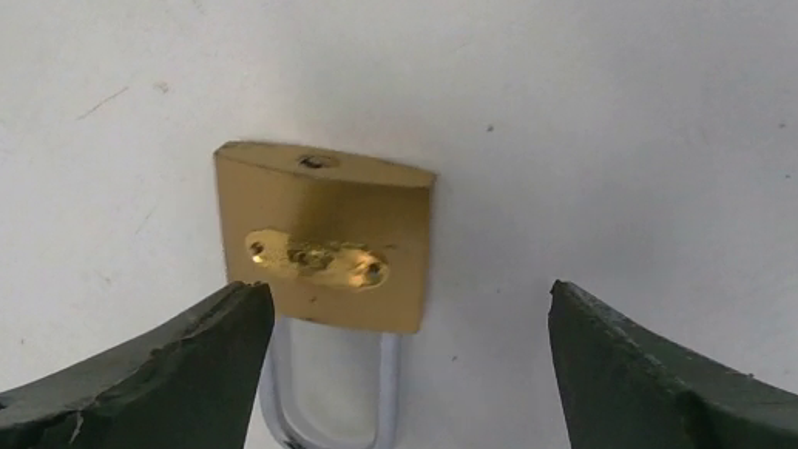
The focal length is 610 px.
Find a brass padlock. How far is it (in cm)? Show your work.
Location: (327, 226)
Endpoints: (222, 226), (428, 248)
Span in pixels = √((428 - 222)² + (248 - 226)²) = 207 px
Real span ≈ 5.6 cm
Distance from the camera = focal length × real span / span in pixels = 610 × 5.6 / 207 = 16.5 cm
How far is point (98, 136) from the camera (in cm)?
17.7
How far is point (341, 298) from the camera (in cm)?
16.1
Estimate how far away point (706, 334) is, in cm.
15.0
